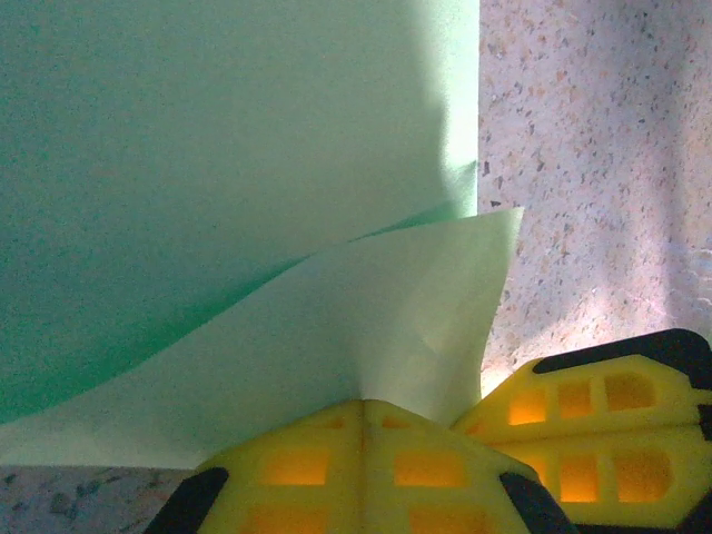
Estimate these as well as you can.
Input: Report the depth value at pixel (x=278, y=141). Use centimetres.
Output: 6.8cm
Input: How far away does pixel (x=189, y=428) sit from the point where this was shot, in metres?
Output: 0.067m
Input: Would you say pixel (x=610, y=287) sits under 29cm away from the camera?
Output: yes
